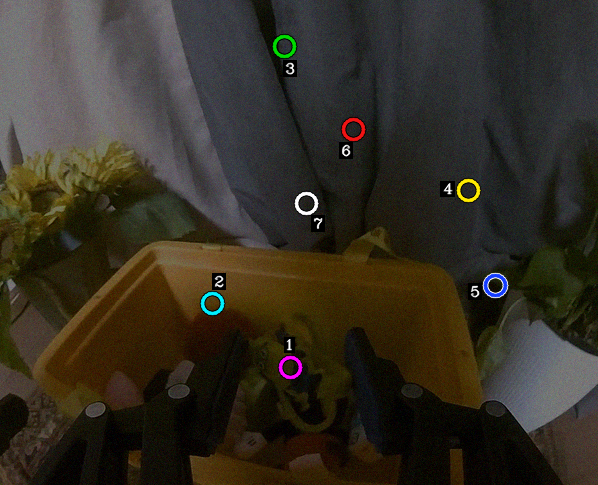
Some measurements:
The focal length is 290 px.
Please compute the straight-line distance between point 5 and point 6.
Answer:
Around 277 mm, point to point.
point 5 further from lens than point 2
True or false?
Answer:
True
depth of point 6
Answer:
Depth: 267 mm.
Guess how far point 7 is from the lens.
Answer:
I'd estimate 317 mm.
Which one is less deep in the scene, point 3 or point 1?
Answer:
Point 1, I think.
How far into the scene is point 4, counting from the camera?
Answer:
It's roughly 240 mm from the lens.
